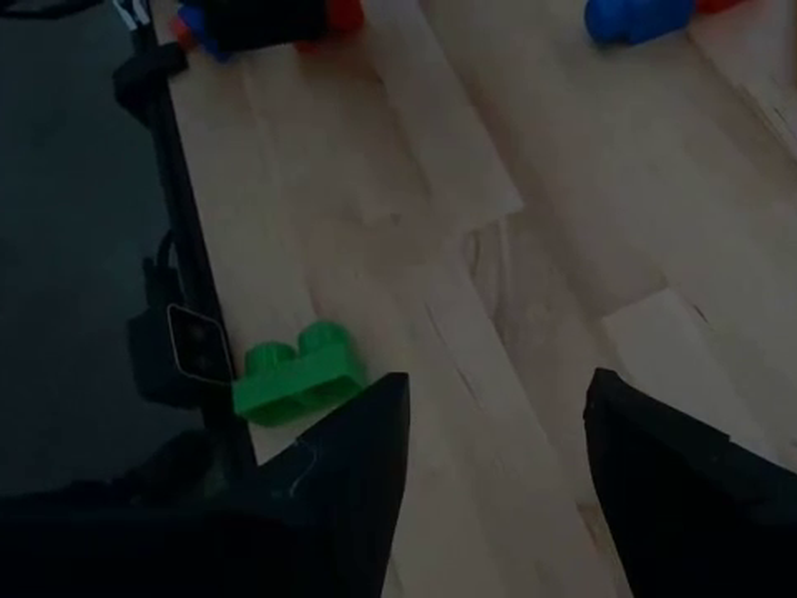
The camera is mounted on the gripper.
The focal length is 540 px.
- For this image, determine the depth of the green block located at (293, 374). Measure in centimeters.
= 27.4
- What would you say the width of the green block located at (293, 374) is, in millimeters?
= 42
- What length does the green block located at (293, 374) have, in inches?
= 2.6
